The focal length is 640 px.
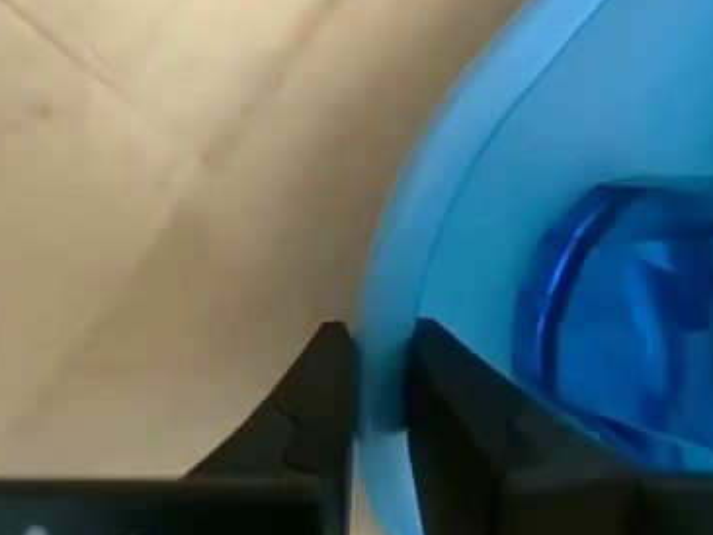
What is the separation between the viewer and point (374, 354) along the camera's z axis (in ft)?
0.330

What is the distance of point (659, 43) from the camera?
144 mm

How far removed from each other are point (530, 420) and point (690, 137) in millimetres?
112

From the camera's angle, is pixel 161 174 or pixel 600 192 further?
pixel 600 192

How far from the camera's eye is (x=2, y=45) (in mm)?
86

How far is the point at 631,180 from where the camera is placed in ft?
0.471

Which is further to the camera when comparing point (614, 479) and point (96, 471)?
point (96, 471)

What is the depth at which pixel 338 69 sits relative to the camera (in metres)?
0.114

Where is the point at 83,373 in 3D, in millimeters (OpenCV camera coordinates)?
(-46, 18, 102)

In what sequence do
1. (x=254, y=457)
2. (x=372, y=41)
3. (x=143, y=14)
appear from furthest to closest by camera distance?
(x=372, y=41)
(x=143, y=14)
(x=254, y=457)

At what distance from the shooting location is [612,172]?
0.477 ft

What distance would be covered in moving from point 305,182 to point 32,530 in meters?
0.087

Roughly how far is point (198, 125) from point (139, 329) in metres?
0.036

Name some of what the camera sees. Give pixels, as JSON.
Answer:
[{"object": "cup", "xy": [712, 315]}]

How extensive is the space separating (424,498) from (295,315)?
4.8 cm

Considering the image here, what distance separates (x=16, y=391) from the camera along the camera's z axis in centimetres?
9.8

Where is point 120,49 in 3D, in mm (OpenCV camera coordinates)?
(-37, -34, 94)

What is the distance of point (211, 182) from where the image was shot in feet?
0.350
